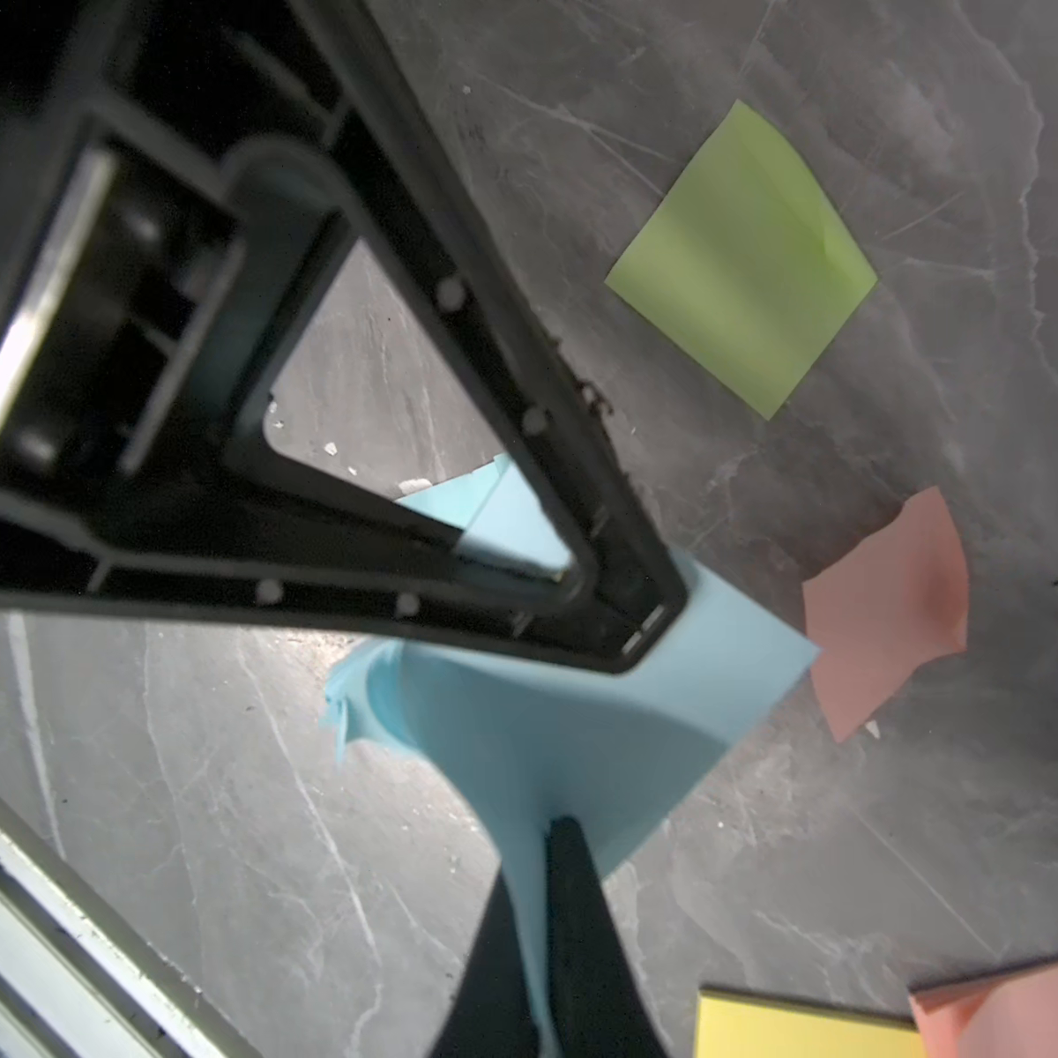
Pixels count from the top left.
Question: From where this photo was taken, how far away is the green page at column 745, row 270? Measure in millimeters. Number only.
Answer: 207

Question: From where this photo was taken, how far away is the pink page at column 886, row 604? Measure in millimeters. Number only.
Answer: 203

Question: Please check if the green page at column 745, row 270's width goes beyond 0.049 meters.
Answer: Yes.

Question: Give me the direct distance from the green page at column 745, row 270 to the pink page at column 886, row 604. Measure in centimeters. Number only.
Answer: 11.8

